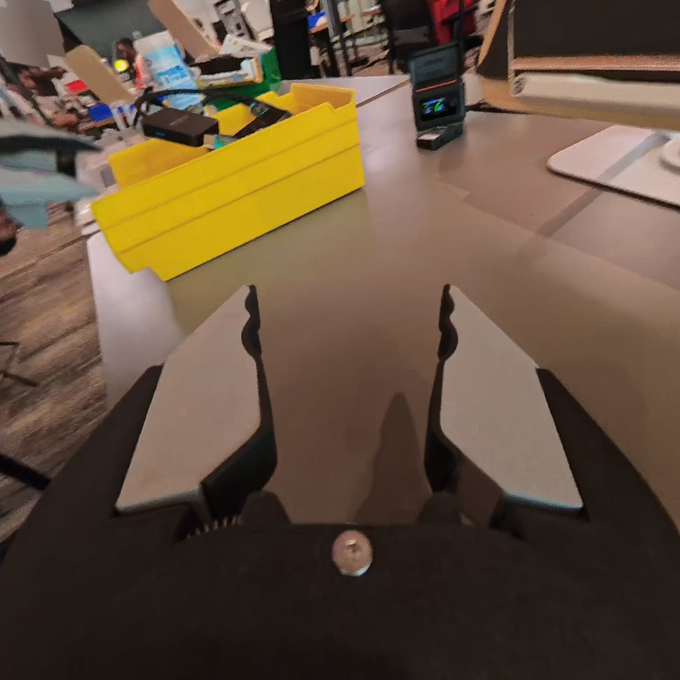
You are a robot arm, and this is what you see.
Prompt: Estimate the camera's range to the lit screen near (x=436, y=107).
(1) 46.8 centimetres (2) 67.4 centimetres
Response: 1

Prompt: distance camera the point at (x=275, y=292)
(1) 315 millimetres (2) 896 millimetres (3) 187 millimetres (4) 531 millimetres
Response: 1

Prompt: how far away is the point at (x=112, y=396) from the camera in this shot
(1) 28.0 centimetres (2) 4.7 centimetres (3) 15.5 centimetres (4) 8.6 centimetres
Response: 1

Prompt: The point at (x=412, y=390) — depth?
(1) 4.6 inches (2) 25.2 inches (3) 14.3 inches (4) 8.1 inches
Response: 4

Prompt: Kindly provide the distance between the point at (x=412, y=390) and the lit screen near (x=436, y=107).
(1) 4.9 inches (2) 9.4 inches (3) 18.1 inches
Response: 3

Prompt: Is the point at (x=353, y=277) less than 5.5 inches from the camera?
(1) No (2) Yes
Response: 1

